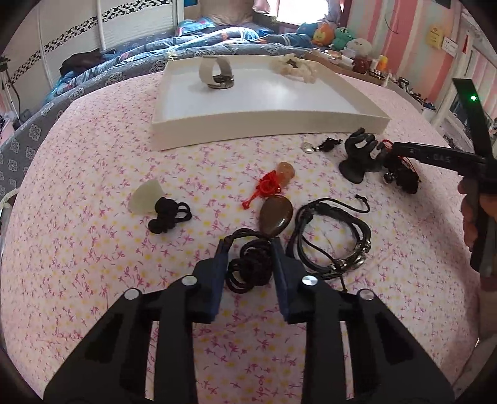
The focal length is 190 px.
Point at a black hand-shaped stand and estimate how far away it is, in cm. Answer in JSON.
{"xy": [360, 155], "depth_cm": 16.8}
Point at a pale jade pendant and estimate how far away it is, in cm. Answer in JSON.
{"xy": [148, 197], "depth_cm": 14.4}
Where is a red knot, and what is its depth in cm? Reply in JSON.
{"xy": [268, 185], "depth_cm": 15.6}
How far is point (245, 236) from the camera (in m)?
0.135
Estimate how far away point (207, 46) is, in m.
0.593
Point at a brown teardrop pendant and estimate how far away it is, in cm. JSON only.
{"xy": [275, 216], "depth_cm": 13.8}
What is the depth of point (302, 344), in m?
0.095
